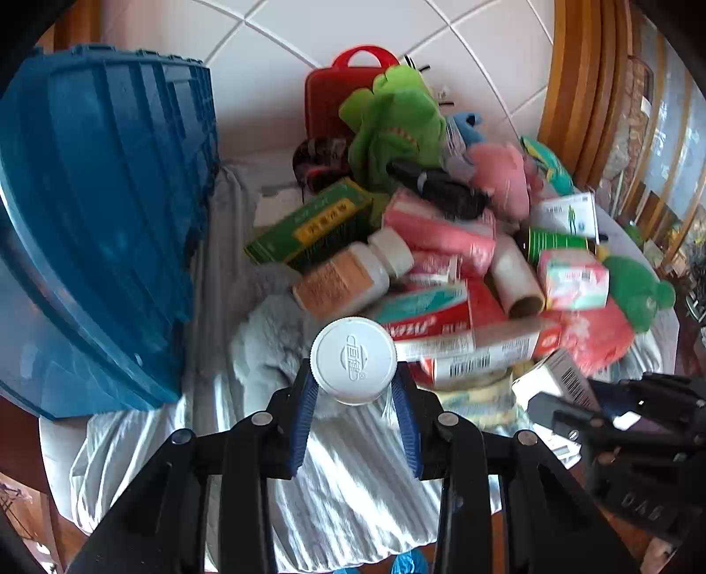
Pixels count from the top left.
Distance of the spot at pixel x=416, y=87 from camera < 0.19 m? No.
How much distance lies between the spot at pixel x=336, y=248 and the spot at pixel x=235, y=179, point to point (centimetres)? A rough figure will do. 38 cm.
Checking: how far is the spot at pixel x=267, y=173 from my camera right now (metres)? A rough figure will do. 0.53 m.
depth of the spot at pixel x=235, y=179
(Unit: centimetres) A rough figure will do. 52 cm.
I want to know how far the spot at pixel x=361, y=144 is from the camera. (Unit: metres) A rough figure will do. 0.34 m.
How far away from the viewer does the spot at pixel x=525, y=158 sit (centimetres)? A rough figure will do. 35 cm.
